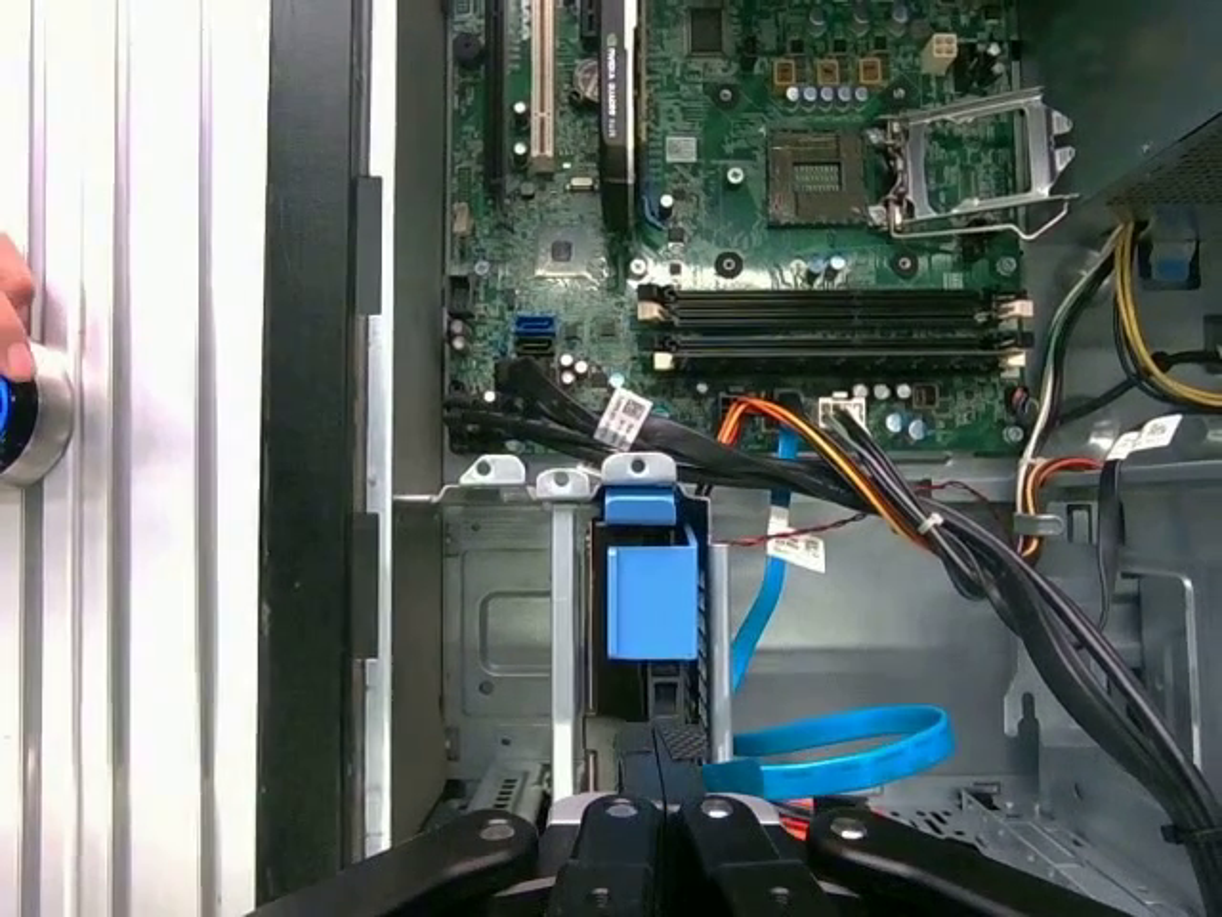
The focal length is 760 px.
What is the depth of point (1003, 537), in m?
0.318
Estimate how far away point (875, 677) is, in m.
0.330
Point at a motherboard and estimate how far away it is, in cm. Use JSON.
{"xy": [673, 172], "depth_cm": 32.5}
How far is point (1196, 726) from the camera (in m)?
0.227
